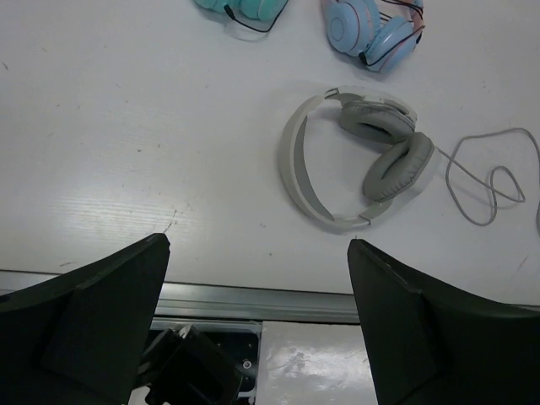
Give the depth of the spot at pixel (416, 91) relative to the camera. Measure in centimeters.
About 57.7cm.

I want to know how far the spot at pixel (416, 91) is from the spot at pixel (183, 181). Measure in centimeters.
About 43.0cm.

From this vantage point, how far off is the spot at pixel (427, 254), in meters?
About 0.528m.

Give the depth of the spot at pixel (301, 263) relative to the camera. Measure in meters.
About 0.467m.

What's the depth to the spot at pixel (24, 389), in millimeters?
About 68mm.

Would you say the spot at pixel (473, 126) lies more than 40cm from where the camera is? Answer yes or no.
Yes.

